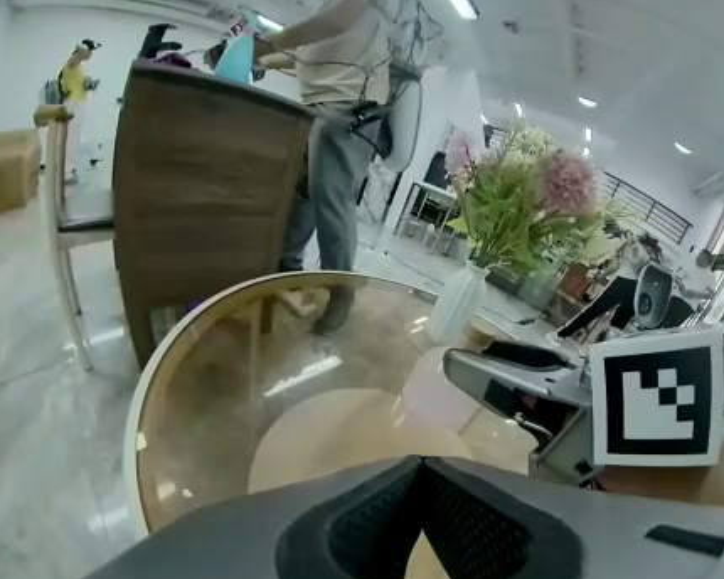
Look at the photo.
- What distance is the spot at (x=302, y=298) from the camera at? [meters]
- 0.418m
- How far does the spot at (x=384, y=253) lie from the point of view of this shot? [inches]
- 89.6in
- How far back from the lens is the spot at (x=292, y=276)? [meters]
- 0.414m
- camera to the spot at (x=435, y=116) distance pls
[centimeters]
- 306.9cm
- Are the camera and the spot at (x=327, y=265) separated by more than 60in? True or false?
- False
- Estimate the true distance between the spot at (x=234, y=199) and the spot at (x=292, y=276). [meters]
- 0.385m
